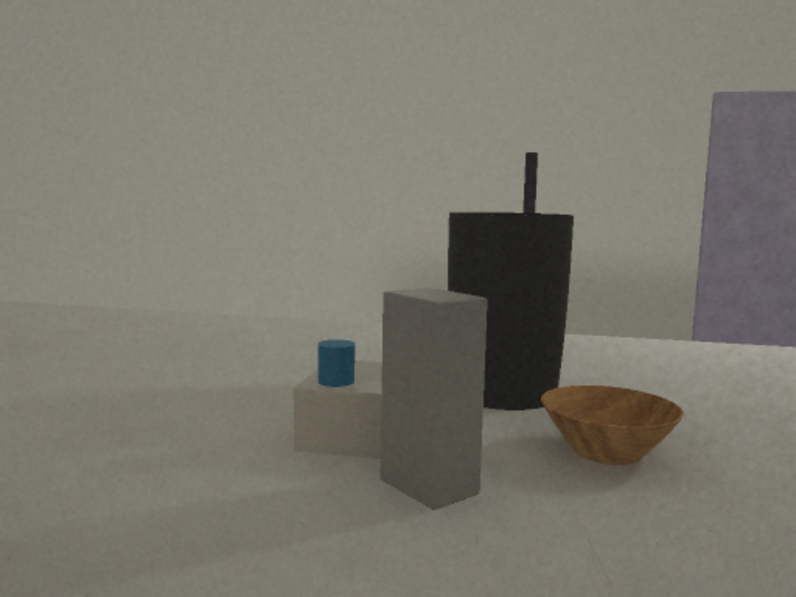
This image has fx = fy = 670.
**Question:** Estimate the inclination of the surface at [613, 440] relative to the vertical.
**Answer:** 34 degrees

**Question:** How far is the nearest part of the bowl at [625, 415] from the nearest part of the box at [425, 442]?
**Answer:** 64 millimetres

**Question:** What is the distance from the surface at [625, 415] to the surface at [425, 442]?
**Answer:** 166 millimetres

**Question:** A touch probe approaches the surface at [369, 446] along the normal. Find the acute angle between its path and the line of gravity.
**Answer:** 90 degrees

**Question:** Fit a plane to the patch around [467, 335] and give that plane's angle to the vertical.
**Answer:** 0 degrees

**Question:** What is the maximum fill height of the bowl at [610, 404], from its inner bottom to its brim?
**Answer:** 22 millimetres

